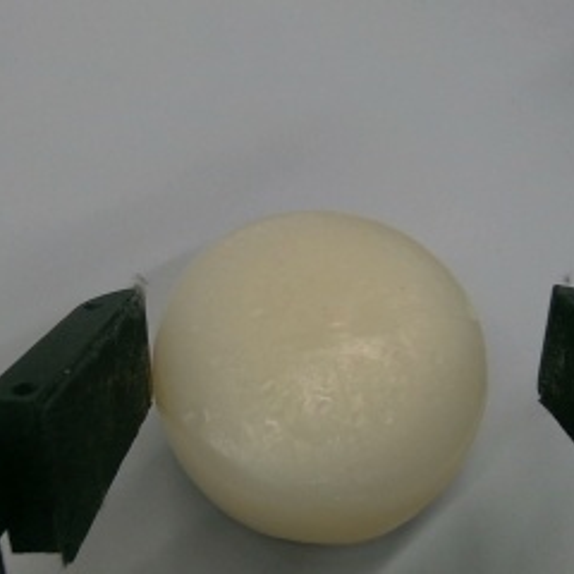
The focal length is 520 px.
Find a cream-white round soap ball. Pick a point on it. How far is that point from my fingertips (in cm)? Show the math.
Where the fingertips would meet: pixel (336, 321), depth ≈ 11.4 cm
Cream-white round soap ball: pixel (321, 352), depth ≈ 9.6 cm
Ahead = object depth - fingertip depth = 9.6 - 11.4 = -1.8 cm
Right of the fingertips ≈ -0.4 cm
Down from the fingertips ≈ 0.5 cm
Distance = √(ahead² + right² + down²) = √((-1.8)² + (-0.4)² + 0.5²) = 1.9 cm
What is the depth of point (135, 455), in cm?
11.7
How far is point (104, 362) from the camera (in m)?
0.08
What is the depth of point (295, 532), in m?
0.09
